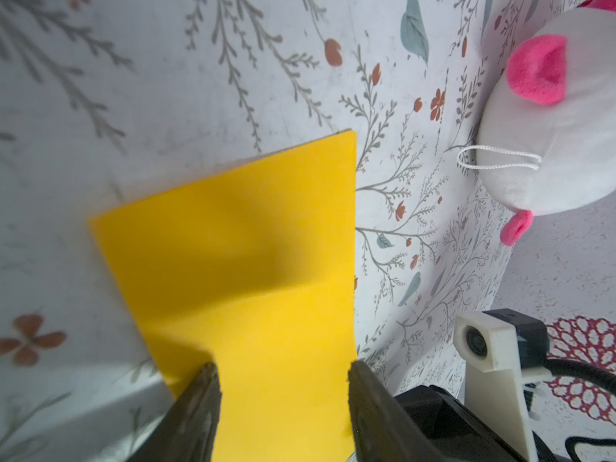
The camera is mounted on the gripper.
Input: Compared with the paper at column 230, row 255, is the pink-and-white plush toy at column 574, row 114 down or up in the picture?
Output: up
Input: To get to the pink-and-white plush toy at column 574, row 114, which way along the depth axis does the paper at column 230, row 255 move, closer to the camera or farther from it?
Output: farther
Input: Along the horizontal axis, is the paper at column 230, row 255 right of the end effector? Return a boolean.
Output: false
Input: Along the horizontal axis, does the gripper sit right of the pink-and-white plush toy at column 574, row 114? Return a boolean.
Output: false
